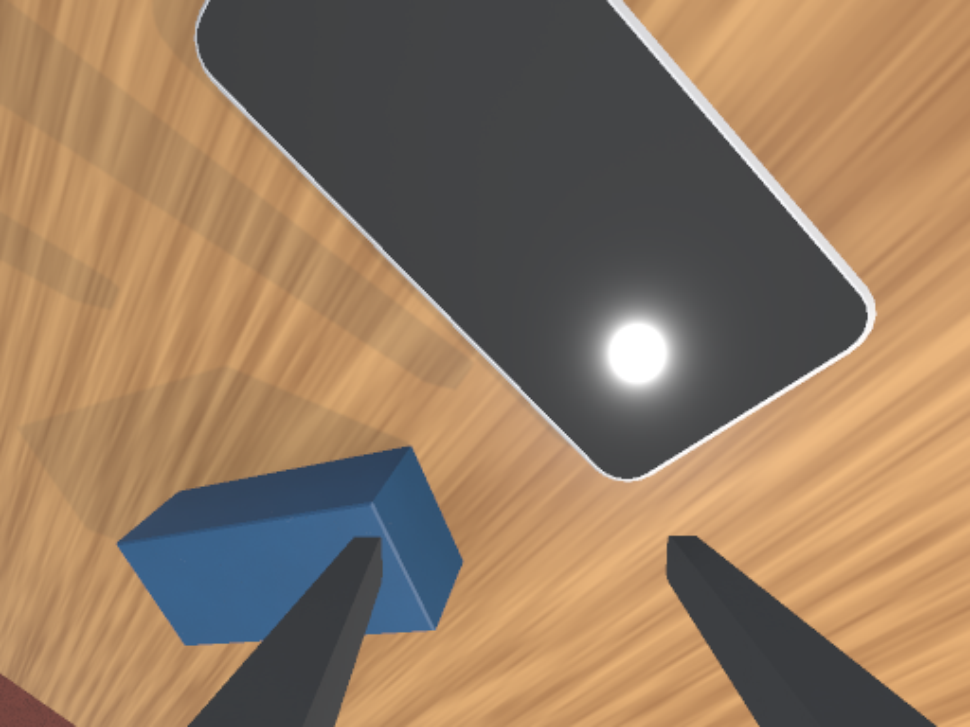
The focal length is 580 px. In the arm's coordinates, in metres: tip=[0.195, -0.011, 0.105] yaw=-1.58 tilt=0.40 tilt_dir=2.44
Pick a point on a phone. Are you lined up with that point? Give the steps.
Phone: at (554, 205)
Where the gripper would land: (551, 456)
Offset right in the image ≈ -0.002 m
Offset up in the image ≈ 0.071 m
Image right, in the arm's axes = (cos(yaw), sin(yaw)) = (cos(-1.58), sin(-1.58)) = (-0.009, -1.000)
Image up, in the arm's axes = (-sin(yaw), cos(yaw)) = (1.000, -0.009)
Move = offset right * image right + offset up * image up = -0.002 * (-0.009, -1.000) + 0.071 * (1.000, -0.009) = (0.071, 0.001) m
Target = tip + move = (0.195, -0.011) + (0.071, 0.001) = (0.266, -0.010) m
Length of the move = sqrt(0.071^2 + 0.001^2) = 0.071 m
Lined up (within 0.02 m)? 0.071 >= 0.02, so no
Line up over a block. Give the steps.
Block: at (287, 538)
Where the gripper would land: (551, 456)
Offset right in the image ≈ -0.070 m
Offset up in the image ≈ -0.021 m
Image right, in the arm's axes = (cos(yaw), sin(yaw)) = (cos(-1.58), sin(-1.58)) = (-0.009, -1.000)
Image up, in the arm's axes = (-sin(yaw), cos(yaw)) = (1.000, -0.009)
Move = offset right * image right + offset up * image up = -0.070 * (-0.009, -1.000) + (-0.021) * (1.000, -0.009) = (-0.020, 0.070) m
Target = tip + move = (0.195, -0.011) + (-0.020, 0.070) = (0.175, 0.059) m
Length of the move = sqrt((-0.020)^2 + 0.070^2) = 0.073 m
Already lined up (within 0.02 m)? 0.073 >= 0.02, so no
